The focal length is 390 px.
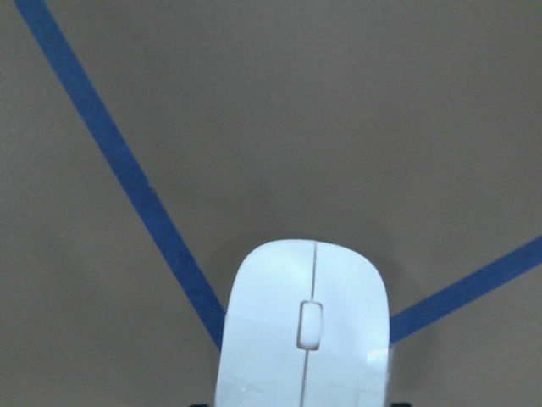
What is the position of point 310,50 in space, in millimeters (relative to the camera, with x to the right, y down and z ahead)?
(15, -59, 149)

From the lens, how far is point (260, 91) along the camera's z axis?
151mm

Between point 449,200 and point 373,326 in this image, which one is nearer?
point 373,326

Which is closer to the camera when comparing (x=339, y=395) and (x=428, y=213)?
(x=339, y=395)

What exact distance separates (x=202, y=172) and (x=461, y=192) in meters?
0.101

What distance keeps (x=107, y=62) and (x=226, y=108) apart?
0.048 meters

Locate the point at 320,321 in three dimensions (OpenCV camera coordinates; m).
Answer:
(0.016, 0.039, 0.131)

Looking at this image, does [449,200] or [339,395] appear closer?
[339,395]

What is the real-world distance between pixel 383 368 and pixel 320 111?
0.309ft

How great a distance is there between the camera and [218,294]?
0.157 metres

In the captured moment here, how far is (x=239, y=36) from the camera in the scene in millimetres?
149

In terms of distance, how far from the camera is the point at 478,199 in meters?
0.154

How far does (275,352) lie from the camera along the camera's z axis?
5.09 inches

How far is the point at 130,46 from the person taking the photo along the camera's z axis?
149 millimetres

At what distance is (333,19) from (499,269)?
0.116 meters

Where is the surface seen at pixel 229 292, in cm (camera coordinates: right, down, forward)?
(-1.7, 3.5, 15.7)

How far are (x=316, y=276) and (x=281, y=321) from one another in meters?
0.019

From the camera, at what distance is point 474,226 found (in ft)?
0.508

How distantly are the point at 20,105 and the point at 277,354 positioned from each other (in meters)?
0.134

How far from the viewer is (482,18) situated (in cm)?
14.8

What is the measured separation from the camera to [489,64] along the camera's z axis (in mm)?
150
